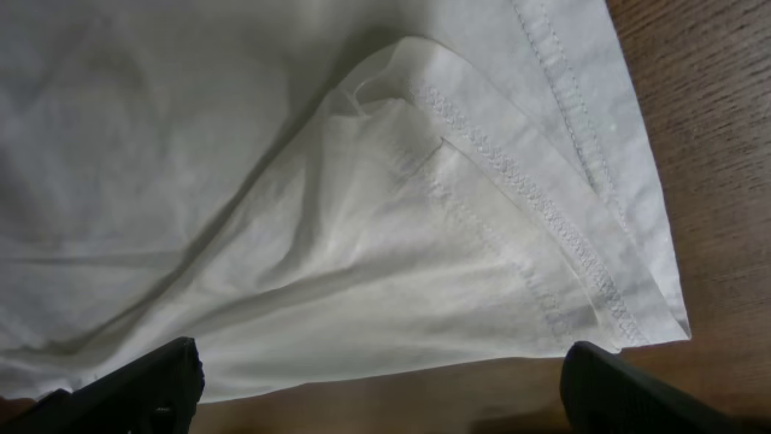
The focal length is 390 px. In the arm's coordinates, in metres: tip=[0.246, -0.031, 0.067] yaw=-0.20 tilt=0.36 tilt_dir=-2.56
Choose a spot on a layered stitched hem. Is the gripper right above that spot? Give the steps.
Layered stitched hem: at (519, 189)
Going straight down, the gripper lands at: (432, 188)
Offset right in the picture ~ 0.032 m
Offset up in the picture ~ 0.004 m
Picture right, in the arm's axes = (cos(yaw), sin(yaw)) = (cos(-0.20), sin(-0.20)) = (0.980, -0.199)
Picture up, in the arm's axes = (-sin(yaw), cos(yaw)) = (0.199, 0.980)
Move = offset right * picture right + offset up * picture up = 0.032 * (0.980, -0.199) + 0.004 * (0.199, 0.980) = (0.032, -0.002) m
Target = tip + move = (0.246, -0.031) + (0.032, -0.002) = (0.278, -0.033) m
Length of the move = sqrt(0.032**2 + (-0.002)**2) = 0.032 m
Lined up (within 0.02 m)? 0.032 >= 0.02, so no
